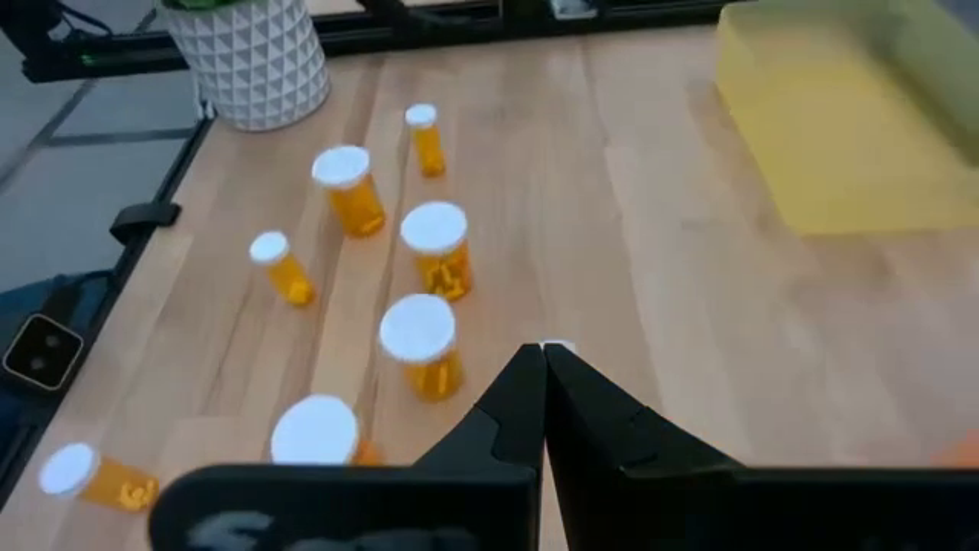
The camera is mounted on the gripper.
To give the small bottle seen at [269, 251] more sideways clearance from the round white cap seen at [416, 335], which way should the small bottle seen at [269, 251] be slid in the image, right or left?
Left.
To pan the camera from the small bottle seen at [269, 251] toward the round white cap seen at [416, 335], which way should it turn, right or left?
Right.
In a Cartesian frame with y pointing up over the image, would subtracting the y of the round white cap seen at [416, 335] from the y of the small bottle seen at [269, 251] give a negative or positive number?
Positive.
